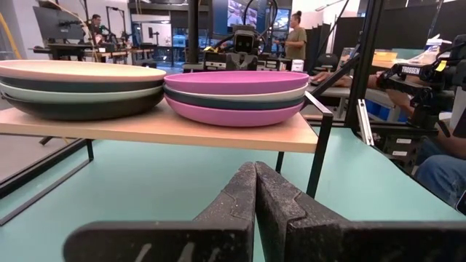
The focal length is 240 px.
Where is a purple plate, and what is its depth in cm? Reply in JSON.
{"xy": [226, 82], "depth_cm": 24.0}
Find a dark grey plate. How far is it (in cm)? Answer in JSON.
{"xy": [33, 84], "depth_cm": 22.8}
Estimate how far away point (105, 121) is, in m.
0.27
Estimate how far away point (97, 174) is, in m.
0.44
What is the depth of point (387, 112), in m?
2.12
